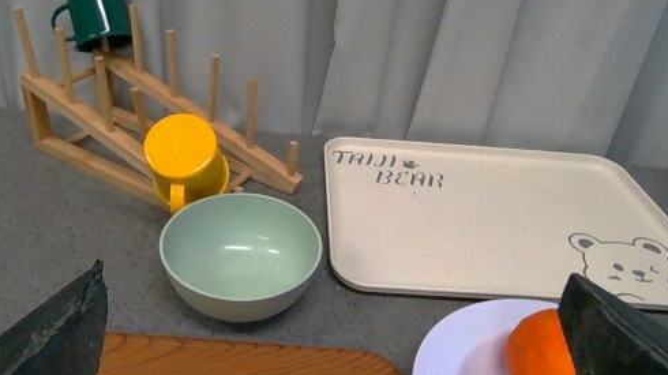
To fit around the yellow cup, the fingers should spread 6.4cm.
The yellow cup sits 49.3cm from the camera.
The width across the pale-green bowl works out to 13.2cm.
